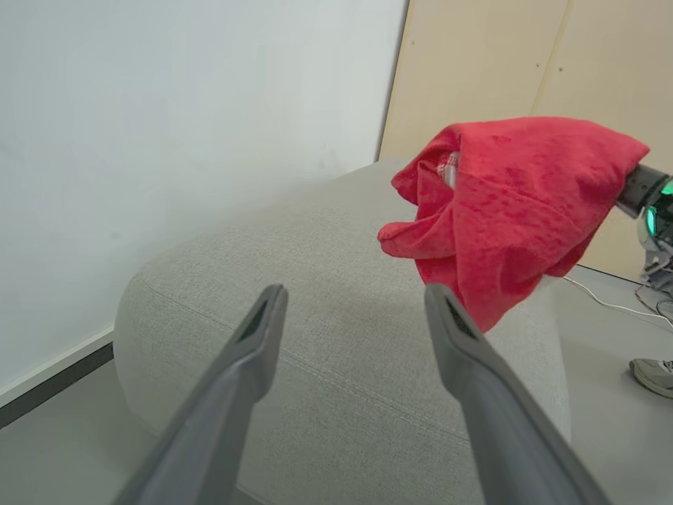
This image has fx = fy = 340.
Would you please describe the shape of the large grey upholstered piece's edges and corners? Soft and rounded
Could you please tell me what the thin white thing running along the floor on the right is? It appears to be a cable lying on the floor.
Give the depth of the beige panel wall at (495, 62) relative to the camera. 125.9 cm
Which is at less depth: the sofa at (334, 294) or the red garment at (515, 210)? The red garment
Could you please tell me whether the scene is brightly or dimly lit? The scene is brightly and fairly evenly lit.
